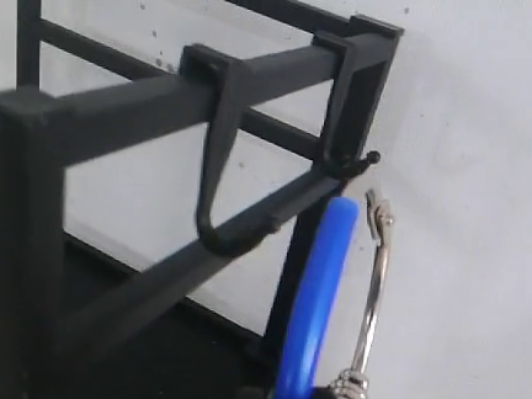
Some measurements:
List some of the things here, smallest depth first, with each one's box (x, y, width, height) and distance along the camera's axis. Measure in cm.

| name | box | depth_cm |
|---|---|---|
| black hook | [180, 46, 100, 213] | 16.5 |
| black hook | [313, 32, 68, 154] | 30.1 |

